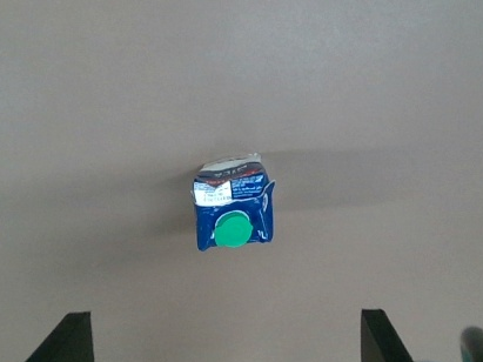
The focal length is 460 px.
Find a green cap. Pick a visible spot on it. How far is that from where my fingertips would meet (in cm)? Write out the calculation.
Where the fingertips would meet: at (226, 317), depth ≈ 16.4 cm
Green cap: at (232, 230), depth ≈ 40.5 cm
Forward = object depth - fingertip depth = 40.5 - 16.4 = 24.1 cm
Right of the fingertips ≈ -1.1 cm
Down from the fingertips ≈ 1.0 cm
Total distance = √(forward² + right² + down²) = √(24.1² + (-1.1)² + 1.0²) = 24.1 cm
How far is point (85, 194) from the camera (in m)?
0.61
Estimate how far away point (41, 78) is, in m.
0.59
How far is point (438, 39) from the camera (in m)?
0.58
